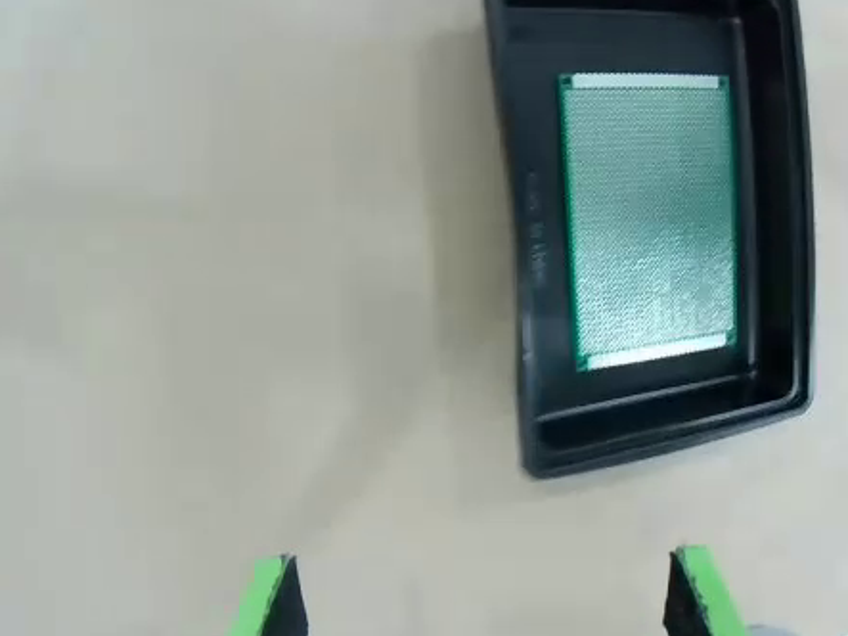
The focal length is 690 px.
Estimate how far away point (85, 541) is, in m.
0.244
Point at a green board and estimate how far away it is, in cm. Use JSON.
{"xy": [647, 138], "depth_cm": 27.0}
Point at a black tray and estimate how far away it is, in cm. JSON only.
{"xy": [563, 18], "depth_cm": 24.9}
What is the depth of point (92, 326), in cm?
22.8
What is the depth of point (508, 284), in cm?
26.9
